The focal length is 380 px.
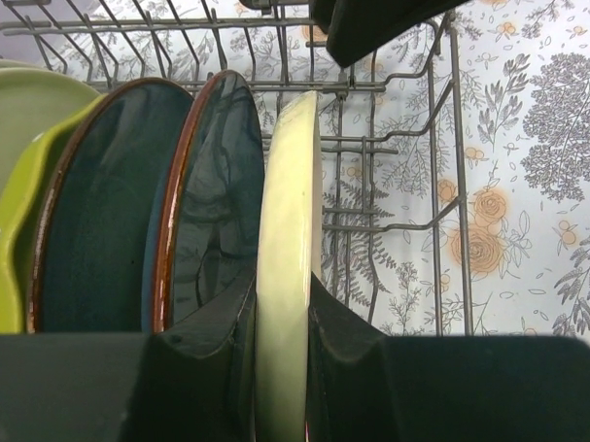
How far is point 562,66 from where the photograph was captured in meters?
0.369

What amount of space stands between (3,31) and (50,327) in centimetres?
35.6

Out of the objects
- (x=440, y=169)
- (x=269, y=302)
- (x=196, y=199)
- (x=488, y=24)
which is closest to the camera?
(x=269, y=302)

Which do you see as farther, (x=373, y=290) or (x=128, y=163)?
(x=373, y=290)

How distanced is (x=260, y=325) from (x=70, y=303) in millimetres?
84

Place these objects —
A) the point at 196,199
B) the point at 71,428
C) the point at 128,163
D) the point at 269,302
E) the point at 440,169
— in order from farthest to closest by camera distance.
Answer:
1. the point at 440,169
2. the point at 128,163
3. the point at 196,199
4. the point at 269,302
5. the point at 71,428

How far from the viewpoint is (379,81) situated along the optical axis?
1.226 ft

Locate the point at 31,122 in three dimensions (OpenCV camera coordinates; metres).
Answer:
(-0.143, -0.053, 0.200)

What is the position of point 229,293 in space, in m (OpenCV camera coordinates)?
(-0.018, 0.020, 0.105)

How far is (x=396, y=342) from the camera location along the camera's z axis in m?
0.034

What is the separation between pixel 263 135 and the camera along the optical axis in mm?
359

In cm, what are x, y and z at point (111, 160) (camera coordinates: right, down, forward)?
(-7.7, -2.5, 15.7)

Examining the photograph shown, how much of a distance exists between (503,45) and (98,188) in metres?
0.399

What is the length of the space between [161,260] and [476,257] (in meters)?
0.281

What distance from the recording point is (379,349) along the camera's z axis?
3.3 centimetres

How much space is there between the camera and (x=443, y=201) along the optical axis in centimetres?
33.7

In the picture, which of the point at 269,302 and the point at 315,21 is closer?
the point at 269,302

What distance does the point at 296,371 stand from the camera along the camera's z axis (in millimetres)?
94

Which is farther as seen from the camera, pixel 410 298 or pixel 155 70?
pixel 155 70

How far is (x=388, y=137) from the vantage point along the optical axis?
0.339m

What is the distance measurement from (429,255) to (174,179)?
25.4 cm

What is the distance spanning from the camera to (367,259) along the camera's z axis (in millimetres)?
325
